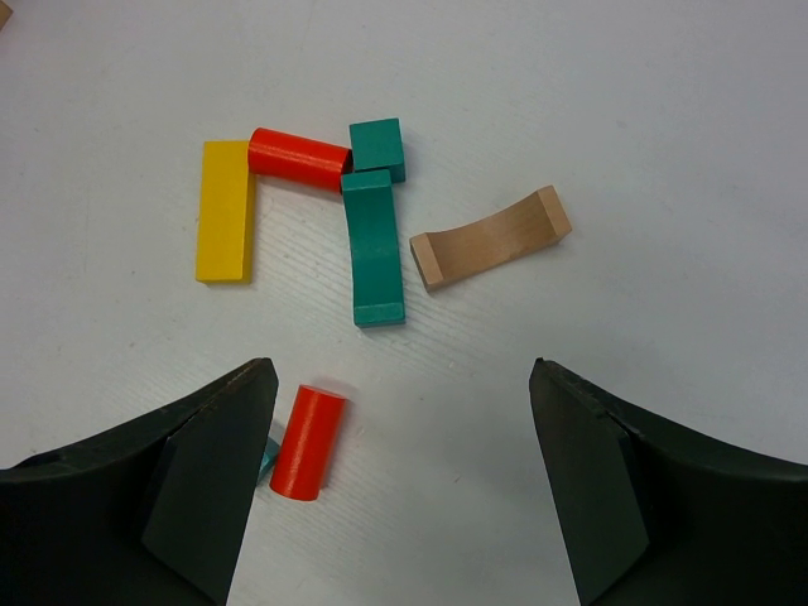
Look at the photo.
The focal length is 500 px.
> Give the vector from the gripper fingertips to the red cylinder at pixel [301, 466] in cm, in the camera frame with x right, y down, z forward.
[-4.5, 5.5, 7.9]
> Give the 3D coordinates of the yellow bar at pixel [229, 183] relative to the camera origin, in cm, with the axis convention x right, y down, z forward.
[-8.8, -6.1, 25.7]
